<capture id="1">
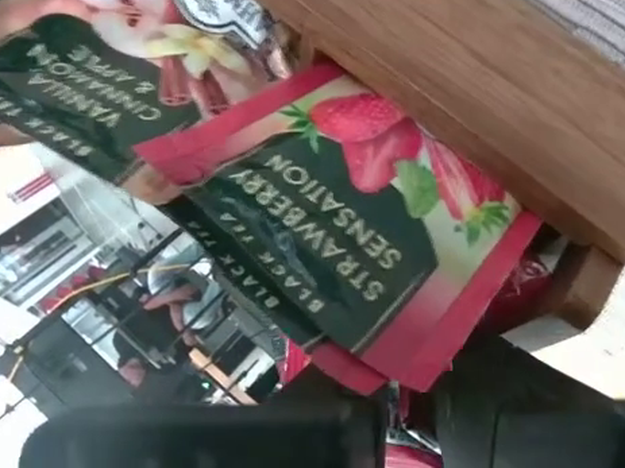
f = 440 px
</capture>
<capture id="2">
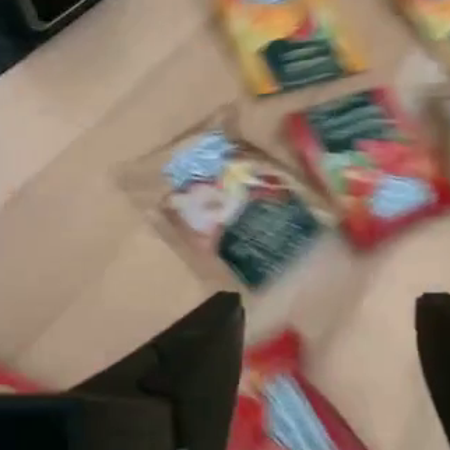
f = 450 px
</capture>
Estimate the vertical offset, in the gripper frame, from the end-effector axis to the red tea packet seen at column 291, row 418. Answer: down 67 mm
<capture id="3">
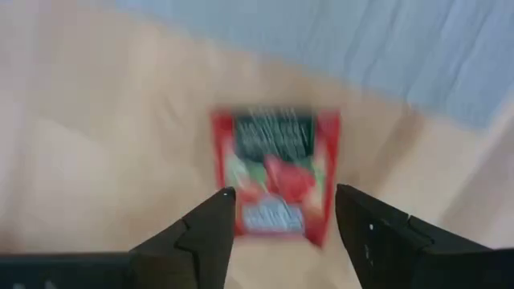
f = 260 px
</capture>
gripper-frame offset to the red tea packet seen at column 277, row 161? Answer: left 1 mm; up 3 mm; forward 25 mm
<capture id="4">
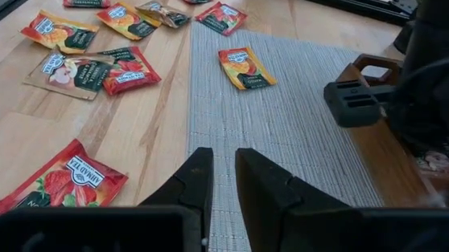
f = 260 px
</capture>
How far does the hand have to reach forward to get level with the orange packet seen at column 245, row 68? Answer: 258 mm
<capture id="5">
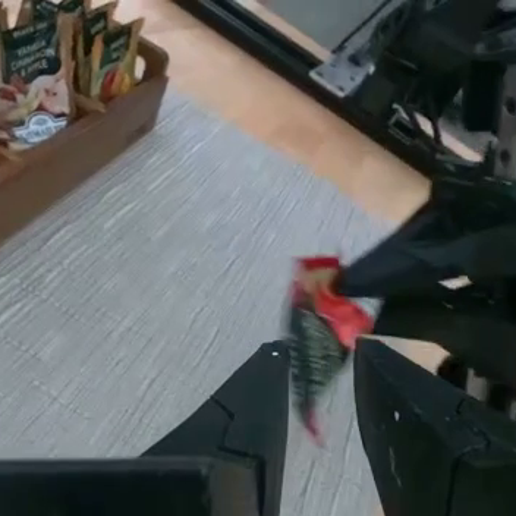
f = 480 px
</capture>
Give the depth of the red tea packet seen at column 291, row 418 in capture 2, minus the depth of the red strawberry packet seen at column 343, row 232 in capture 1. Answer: 86 mm
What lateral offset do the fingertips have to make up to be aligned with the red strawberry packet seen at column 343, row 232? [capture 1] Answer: left 13 mm
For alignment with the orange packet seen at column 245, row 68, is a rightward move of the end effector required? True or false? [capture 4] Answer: true
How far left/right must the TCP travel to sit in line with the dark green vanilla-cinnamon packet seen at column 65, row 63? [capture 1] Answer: left 69 mm
